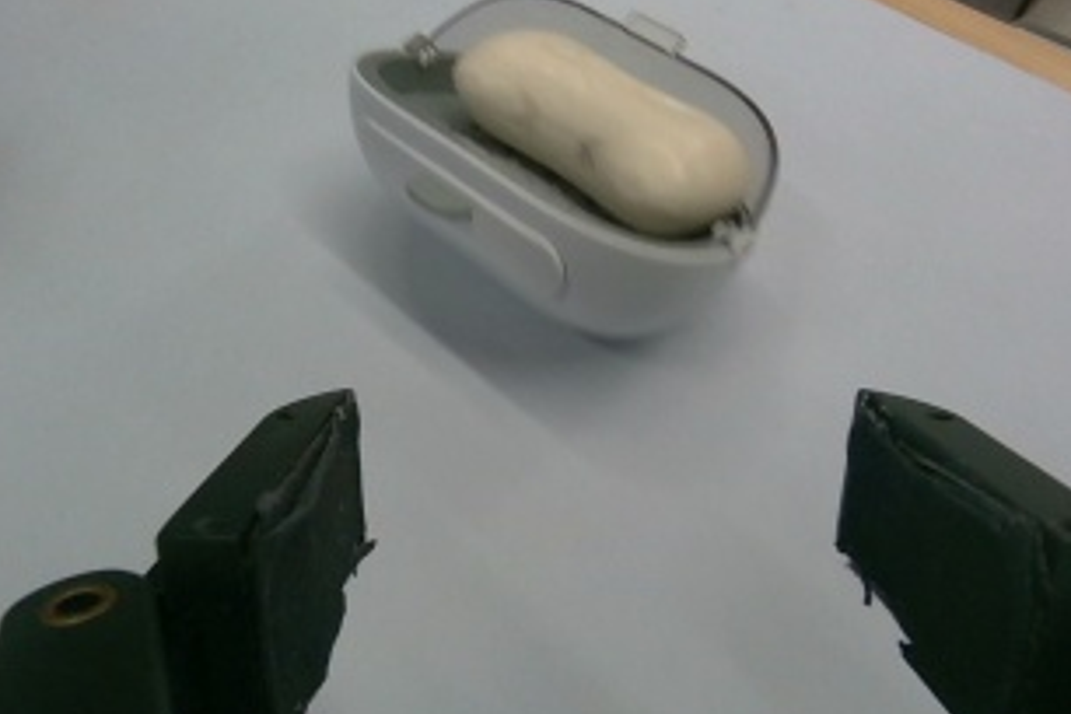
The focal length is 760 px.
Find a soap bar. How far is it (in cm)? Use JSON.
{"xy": [638, 148], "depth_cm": 20.0}
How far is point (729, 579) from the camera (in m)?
0.203
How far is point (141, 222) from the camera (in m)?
0.268
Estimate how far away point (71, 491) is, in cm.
21.6
